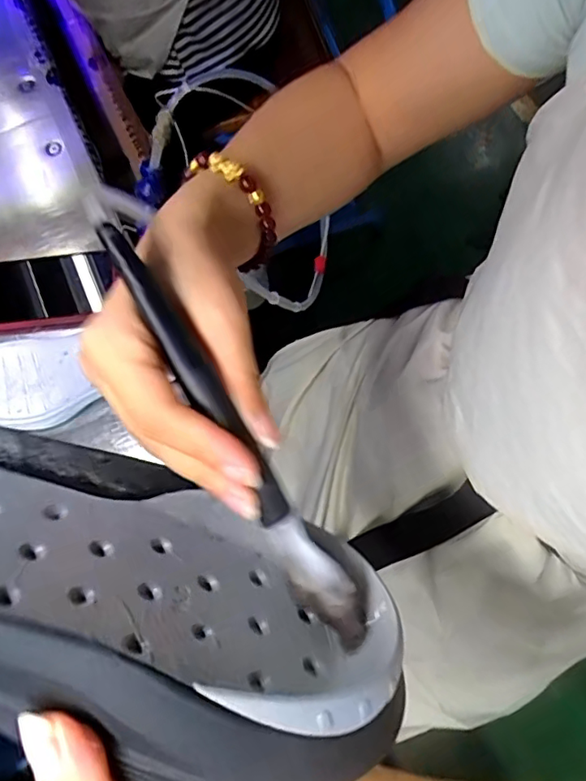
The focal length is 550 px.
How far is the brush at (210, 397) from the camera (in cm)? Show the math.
Edge pixels: (96, 232), (364, 635)
Real span across the line of sight ≈ 18.1 cm
Span in pixels = √((364 − 96)² + (635 − 232)²) = 484 px
Distance from the camera = focal length × real span ÷ span in pixels = 550 × 18.1 ÷ 484 = 20.6 cm
